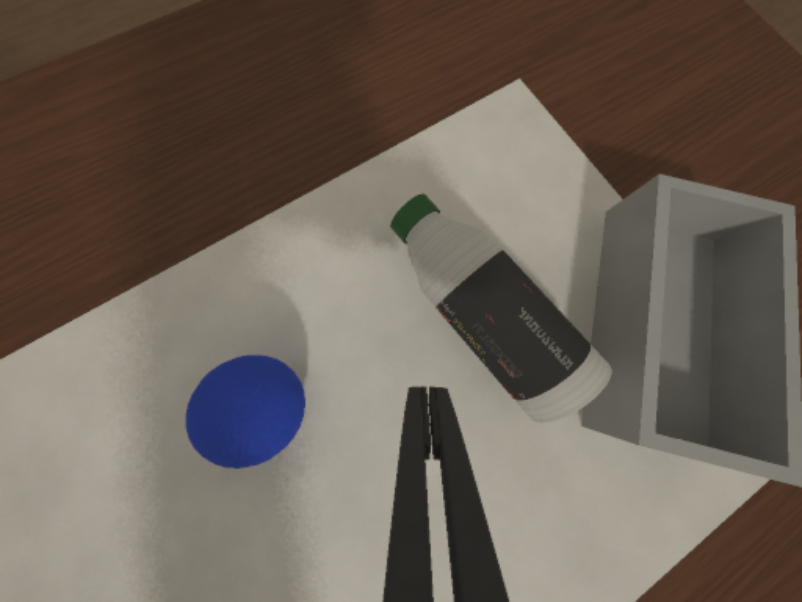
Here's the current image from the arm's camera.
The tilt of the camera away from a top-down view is 12 deg.
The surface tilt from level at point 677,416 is 0 deg.
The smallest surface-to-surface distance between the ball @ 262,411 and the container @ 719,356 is 0.170 m.
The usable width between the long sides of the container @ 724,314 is 0.066 m.
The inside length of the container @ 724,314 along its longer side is 0.140 m.
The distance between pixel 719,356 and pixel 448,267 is 0.188 m.
